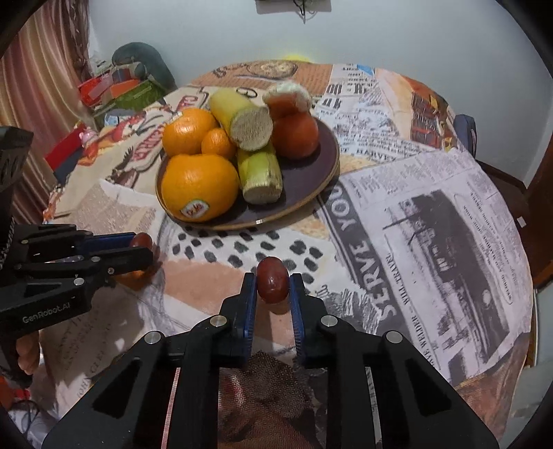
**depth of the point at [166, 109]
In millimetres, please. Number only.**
349

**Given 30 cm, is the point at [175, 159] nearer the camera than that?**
yes

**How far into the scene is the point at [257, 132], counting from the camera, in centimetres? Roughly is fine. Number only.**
15

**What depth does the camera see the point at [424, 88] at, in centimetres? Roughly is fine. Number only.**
33

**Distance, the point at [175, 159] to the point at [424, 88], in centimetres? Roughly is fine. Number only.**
56

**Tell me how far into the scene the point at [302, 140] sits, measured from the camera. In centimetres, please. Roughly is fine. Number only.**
18

